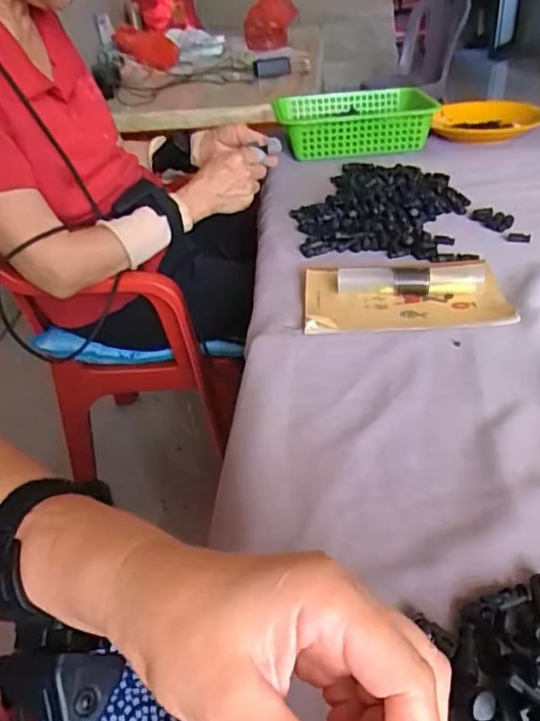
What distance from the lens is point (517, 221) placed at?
0.752m

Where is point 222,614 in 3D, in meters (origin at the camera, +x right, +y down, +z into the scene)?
(-0.016, 0.086, 0.188)

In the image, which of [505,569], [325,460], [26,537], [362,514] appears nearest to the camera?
[26,537]

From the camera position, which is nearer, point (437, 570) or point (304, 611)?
point (304, 611)

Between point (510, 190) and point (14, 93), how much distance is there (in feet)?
2.306

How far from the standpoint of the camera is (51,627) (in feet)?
0.863

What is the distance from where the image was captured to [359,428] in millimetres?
425

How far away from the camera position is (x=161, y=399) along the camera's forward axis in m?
1.375

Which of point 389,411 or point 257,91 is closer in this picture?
point 389,411

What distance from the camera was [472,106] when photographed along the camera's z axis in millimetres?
1160

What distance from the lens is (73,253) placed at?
0.712 meters

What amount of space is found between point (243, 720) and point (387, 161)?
103.3 cm

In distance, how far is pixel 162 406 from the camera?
4.528 ft

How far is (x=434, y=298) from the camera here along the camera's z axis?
0.587m

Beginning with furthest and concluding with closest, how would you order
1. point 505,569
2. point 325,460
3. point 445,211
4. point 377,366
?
point 445,211 → point 377,366 → point 325,460 → point 505,569

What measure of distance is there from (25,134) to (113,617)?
677mm

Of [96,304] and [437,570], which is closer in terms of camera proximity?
[437,570]

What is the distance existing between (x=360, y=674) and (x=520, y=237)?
0.665 meters

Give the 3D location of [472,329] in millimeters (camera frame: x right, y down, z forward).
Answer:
(195, -29, 525)

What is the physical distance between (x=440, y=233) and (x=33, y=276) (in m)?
0.528

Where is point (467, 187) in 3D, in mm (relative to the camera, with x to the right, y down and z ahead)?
(313, -270, 868)

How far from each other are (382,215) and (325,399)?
409 millimetres

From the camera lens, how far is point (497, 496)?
353 mm
